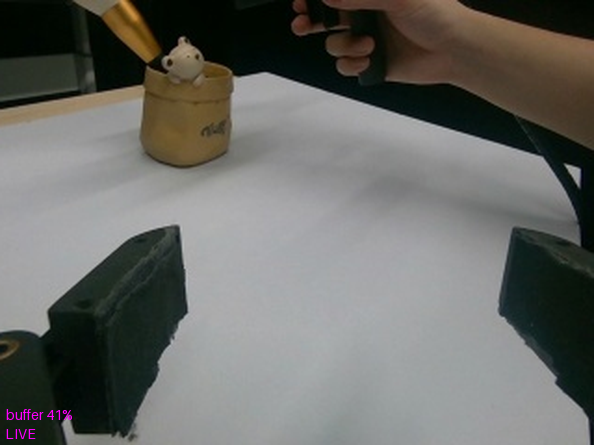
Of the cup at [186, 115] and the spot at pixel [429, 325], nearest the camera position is the spot at pixel [429, 325].
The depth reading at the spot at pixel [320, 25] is 347 millimetres.
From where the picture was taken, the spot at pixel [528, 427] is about 195 millimetres away.
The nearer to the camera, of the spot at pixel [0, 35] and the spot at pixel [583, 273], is the spot at pixel [583, 273].
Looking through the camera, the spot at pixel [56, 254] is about 249 millimetres away.
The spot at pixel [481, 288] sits 283 millimetres from the camera.
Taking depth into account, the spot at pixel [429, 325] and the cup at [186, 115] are 251 millimetres apart.
